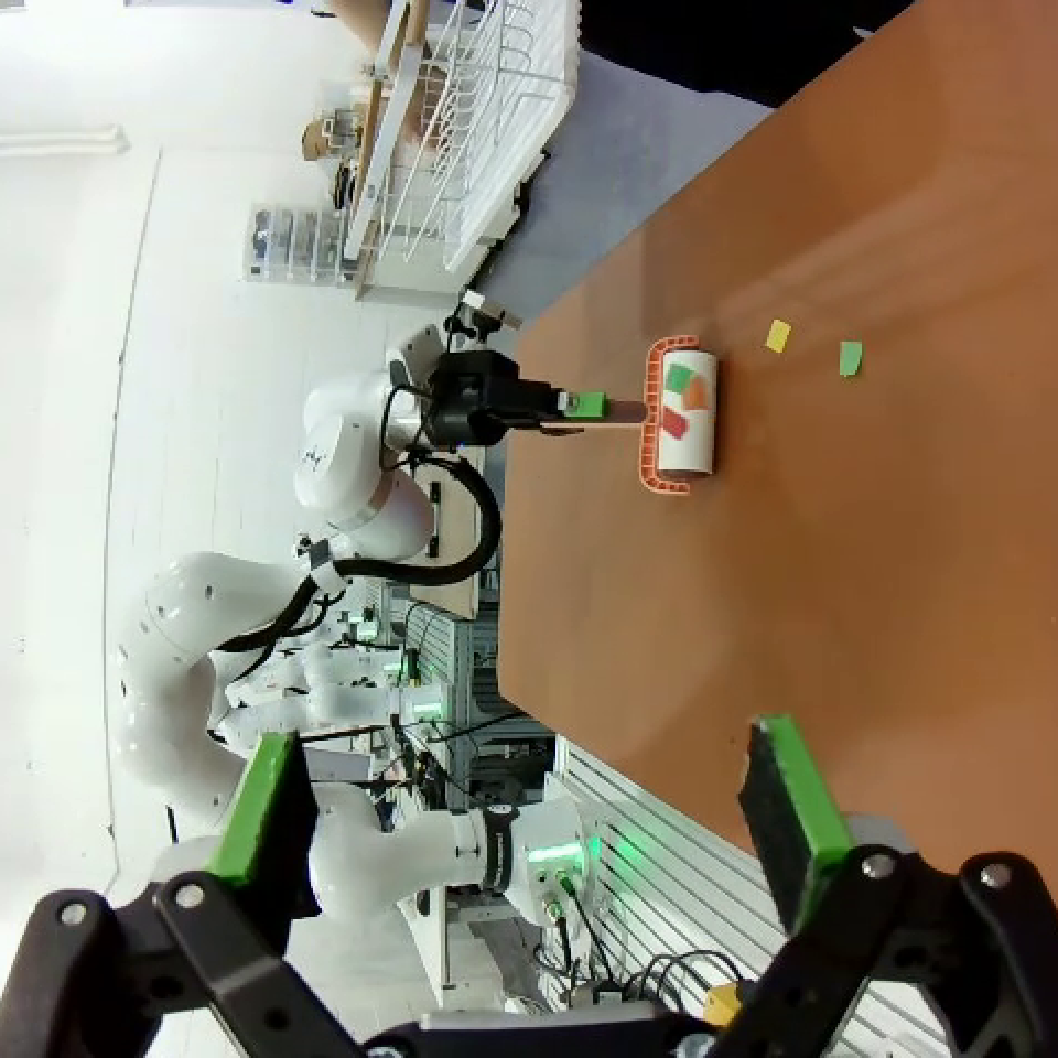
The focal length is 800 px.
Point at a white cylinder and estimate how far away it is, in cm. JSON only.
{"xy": [688, 369], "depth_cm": 65.8}
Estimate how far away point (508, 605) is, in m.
1.36
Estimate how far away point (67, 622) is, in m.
3.20
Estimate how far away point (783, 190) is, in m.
0.60
